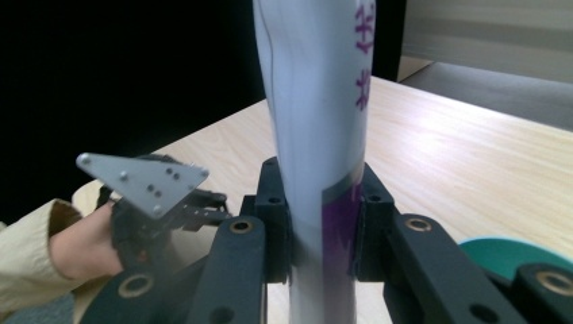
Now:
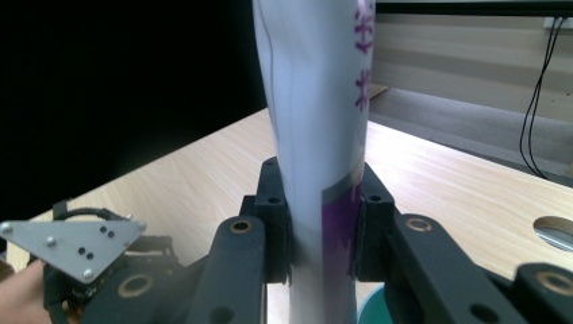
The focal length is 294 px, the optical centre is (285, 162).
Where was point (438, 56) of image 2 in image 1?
[492, 25]
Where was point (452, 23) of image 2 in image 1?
out of view
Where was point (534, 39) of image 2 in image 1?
out of view
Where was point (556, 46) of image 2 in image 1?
out of view
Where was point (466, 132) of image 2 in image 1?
[520, 110]
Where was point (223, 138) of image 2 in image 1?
[266, 108]
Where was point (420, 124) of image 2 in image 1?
[466, 102]
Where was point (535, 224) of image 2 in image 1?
out of view
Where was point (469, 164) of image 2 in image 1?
[539, 133]
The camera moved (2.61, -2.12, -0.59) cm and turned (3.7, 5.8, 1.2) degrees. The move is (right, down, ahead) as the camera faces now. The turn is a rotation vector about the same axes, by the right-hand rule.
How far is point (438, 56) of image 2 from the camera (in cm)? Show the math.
Match in image 1: (492, 25)
Lens distortion: small
Without the rotation = (492, 25) rotated by (-3.7, -5.8, -1.2) degrees = (443, 51)
Parallax in x = 443 - 438 = 5 px, too small to triangulate
Depth by eye: about 141.1 cm
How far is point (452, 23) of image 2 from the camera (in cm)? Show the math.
Match in image 1: out of view, so can't triangulate
Depth by eye: about 129.1 cm
